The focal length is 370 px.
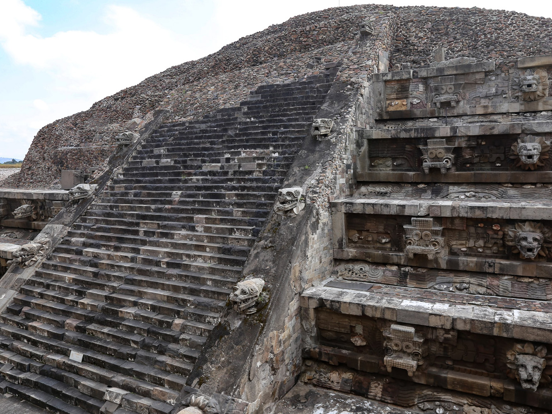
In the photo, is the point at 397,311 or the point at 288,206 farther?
the point at 288,206

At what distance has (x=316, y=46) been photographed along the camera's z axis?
633 inches

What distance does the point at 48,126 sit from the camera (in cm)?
2107

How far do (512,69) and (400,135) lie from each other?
378 cm

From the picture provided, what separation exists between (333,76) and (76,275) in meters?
8.84

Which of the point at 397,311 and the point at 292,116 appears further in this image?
the point at 292,116

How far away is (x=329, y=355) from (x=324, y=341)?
0.90ft

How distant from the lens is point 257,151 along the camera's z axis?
32.0ft

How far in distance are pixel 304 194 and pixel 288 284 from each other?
193cm

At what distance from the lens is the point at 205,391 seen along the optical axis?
5498 mm

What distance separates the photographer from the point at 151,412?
5815 millimetres

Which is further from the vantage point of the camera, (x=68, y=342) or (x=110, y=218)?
(x=110, y=218)

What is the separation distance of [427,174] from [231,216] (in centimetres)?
470

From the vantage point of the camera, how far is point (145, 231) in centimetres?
896

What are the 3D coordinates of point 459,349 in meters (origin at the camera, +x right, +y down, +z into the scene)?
(3.01, 2.34, 5.67)

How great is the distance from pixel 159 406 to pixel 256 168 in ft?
18.0

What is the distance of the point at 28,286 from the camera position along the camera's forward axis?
9.14m

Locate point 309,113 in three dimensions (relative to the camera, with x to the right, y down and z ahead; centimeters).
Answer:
(99, -265, 1033)

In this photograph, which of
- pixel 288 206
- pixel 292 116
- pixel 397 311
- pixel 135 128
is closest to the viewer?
pixel 397 311

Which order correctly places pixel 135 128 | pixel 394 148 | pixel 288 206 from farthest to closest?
pixel 135 128, pixel 394 148, pixel 288 206

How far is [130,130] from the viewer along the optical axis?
47.8 feet

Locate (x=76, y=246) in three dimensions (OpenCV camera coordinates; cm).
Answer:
(-476, 97, 947)

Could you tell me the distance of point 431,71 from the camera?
9681mm
